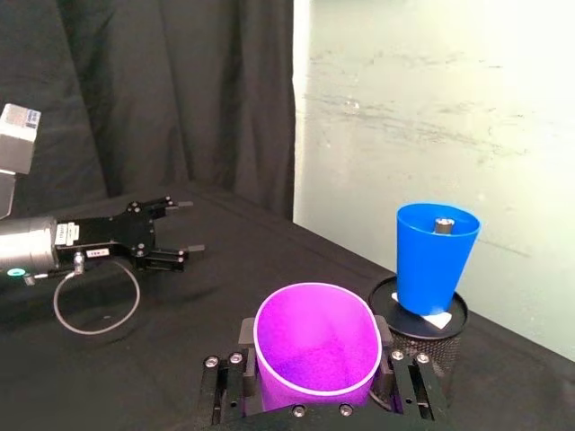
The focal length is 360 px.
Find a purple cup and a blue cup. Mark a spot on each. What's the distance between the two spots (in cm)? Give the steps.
Purple cup: at (316, 334), depth ≈ 16.7 cm
Blue cup: at (432, 258), depth ≈ 26.6 cm
Difference in the image plane ≈ 9.9 cm
Depth difference = 26.6 − 16.7 = 9.9 cm
Straight-line distance = √(difference in the image plane² + depth difference²) = √(9.9² + 9.9²) = 14.0 cm
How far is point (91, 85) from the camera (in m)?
0.709
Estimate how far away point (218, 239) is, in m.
0.626
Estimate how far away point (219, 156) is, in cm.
93.8
